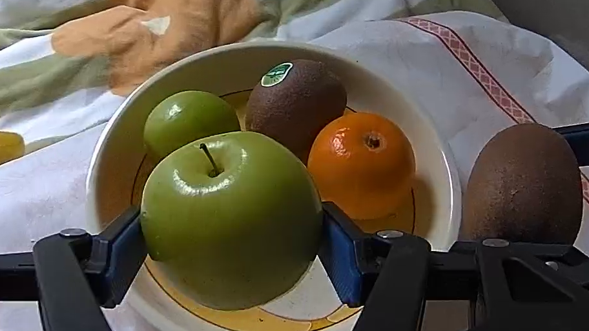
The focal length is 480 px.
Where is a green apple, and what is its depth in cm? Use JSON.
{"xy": [231, 211], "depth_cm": 11.9}
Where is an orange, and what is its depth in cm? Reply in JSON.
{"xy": [360, 159], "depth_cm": 23.5}
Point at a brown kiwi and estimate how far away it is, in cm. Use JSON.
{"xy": [525, 177], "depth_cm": 14.5}
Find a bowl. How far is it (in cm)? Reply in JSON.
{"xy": [310, 313], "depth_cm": 22.6}
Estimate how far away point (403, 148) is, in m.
0.242
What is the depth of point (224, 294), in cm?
12.2
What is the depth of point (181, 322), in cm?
20.3
